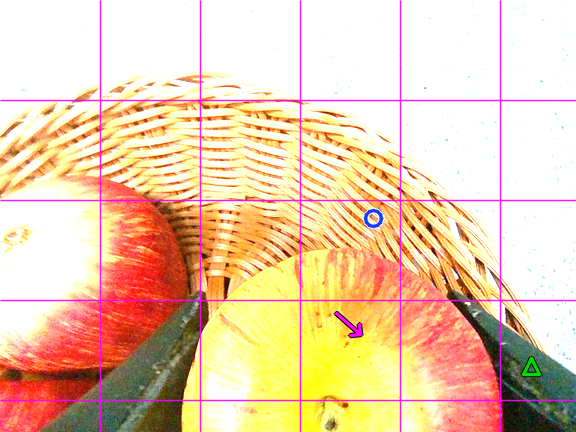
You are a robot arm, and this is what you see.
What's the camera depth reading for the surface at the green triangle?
About 6.8 centimeters.

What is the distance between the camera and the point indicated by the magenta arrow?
About 6.7 centimeters.

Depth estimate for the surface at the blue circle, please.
About 15.4 centimeters.

